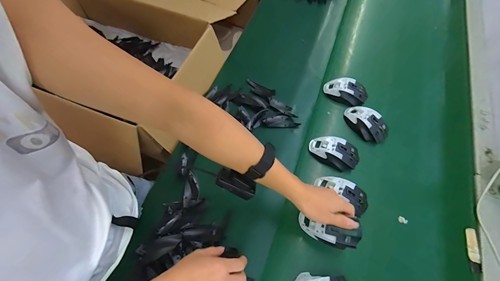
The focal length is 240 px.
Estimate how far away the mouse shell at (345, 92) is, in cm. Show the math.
Edge pixels: (324, 83), (367, 98)
Actual size ≈ 12.6 cm
Size in the image = √((367 − 324)² + (98 − 83)²) = 46 px
Depth = focal length × actual size / size in the image = 240 × 12.6 / 46 = 65.7 cm
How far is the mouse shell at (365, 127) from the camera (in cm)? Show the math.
Edge pixels: (348, 107), (384, 140)
Actual size ≈ 12.6 cm
Size in the image = √((384 − 348)² + (140 − 107)²) = 49 px
Depth = focal length × actual size / size in the image = 240 × 12.6 / 49 = 61.7 cm
